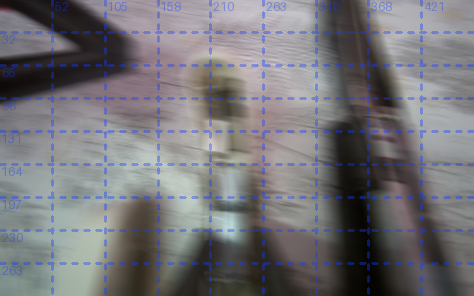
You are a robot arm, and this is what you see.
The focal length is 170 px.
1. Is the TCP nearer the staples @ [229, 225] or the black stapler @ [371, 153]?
The staples.
